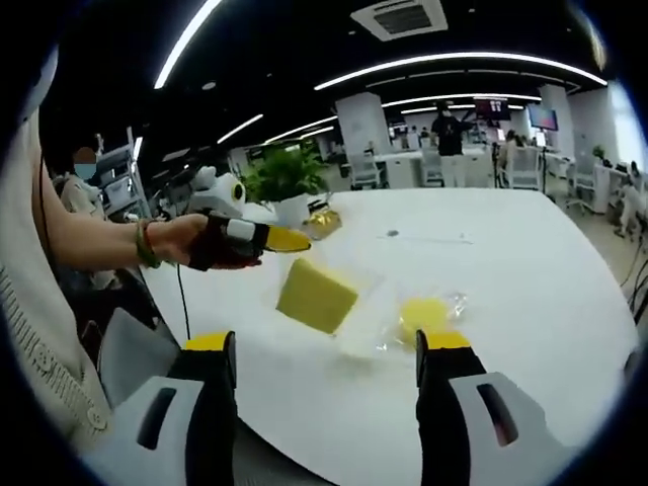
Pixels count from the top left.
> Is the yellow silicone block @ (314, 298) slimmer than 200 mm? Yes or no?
Yes.
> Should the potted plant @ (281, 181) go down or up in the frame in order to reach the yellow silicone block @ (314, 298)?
Down.
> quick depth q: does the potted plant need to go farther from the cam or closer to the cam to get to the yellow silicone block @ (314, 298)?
Closer.
